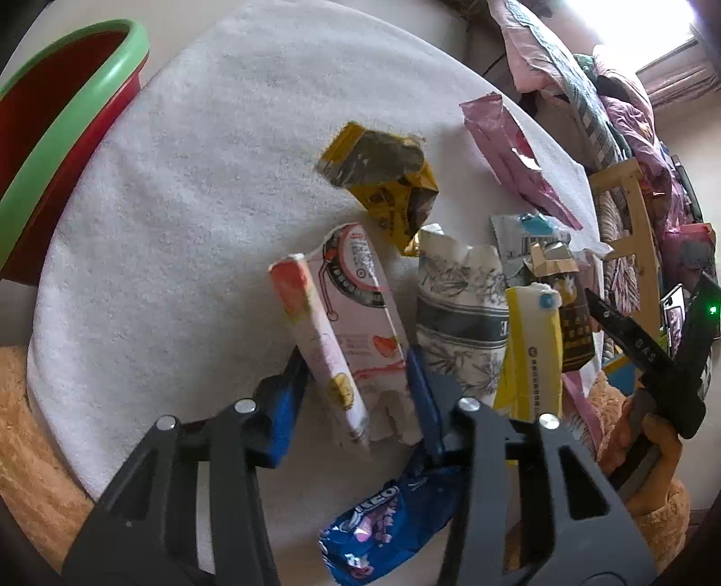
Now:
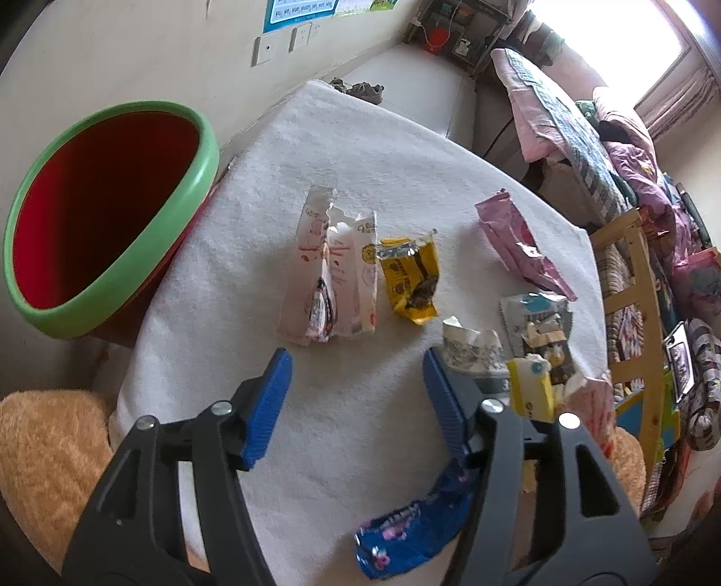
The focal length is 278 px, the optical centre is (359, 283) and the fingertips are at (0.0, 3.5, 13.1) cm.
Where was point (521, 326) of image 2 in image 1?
[516, 252]
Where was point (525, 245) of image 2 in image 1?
[522, 155]
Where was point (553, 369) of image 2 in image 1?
[563, 308]
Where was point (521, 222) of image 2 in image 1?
[516, 129]
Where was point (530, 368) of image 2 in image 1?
[537, 301]
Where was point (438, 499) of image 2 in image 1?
[426, 483]
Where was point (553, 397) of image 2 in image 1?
[563, 344]
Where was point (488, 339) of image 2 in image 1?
[486, 258]
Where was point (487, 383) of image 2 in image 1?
[479, 322]
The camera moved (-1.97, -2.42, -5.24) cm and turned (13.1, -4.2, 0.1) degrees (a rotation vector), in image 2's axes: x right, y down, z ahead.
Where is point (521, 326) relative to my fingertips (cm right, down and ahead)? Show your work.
In image 1: (516, 252)
Lens distortion: too large to triangulate
Estimated depth ≈ 22.3 cm
Right of the camera ≈ 15.0 cm
Down from the camera ≈ 3.9 cm
Offset = (right, down, depth) - fingertips = (15.0, 3.9, 22.3) - (0.0, 3.5, 13.1) = (15.0, 0.4, 9.2) cm
Is that point where the fingertips would close? no
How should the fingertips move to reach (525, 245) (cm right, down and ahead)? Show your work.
In image 1: (522, 155)
Lens distortion: too large to triangulate
Estimated depth ≈ 23.8 cm
Right of the camera ≈ 16.5 cm
Down from the camera ≈ -3.8 cm
Offset = (right, down, depth) - fingertips = (16.5, -3.8, 23.8) - (0.0, 3.5, 13.1) = (16.5, -7.3, 10.7) cm
Is that point where the fingertips would close? no
